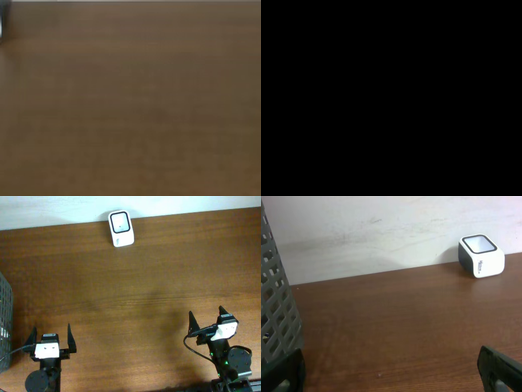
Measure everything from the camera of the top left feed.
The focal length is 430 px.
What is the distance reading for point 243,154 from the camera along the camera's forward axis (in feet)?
1.180

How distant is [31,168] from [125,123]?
0.093 m

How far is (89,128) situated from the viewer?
391 millimetres

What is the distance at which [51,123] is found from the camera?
39.7cm

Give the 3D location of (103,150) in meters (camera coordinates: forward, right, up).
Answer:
(0.368, -0.023, -0.043)

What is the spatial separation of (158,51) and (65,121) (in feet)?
0.517

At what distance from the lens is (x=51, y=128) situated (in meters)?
0.392

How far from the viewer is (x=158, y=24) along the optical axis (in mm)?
558

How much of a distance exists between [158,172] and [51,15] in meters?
0.328

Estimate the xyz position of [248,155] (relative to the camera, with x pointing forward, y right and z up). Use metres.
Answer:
(0.358, 0.095, -0.045)

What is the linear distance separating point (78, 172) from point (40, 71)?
0.163 m

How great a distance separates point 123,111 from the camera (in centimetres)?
41.0

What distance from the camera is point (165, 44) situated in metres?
0.513

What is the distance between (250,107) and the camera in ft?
1.349

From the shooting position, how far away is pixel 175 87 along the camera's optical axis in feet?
1.448

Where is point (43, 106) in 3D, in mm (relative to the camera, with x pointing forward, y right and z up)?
(419, -84, -7)
